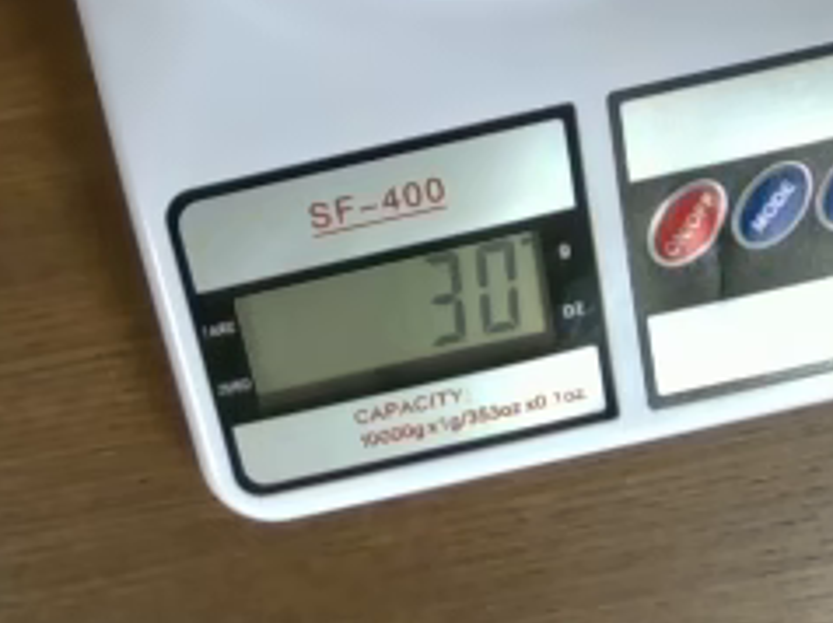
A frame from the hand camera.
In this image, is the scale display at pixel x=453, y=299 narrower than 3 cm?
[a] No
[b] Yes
[b]
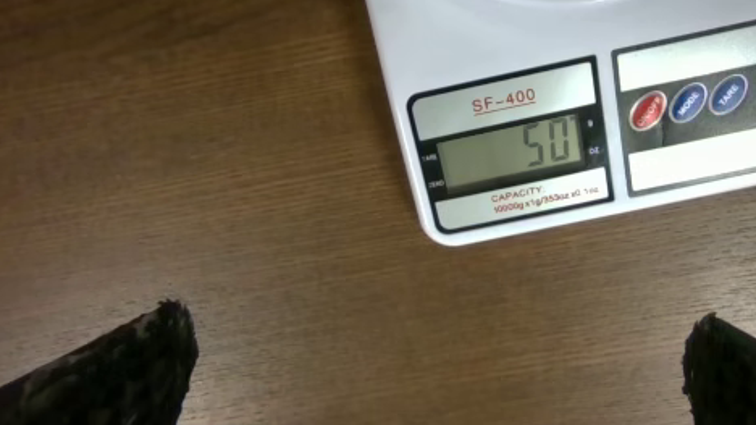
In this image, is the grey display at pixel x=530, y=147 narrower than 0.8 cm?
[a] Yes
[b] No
[b]
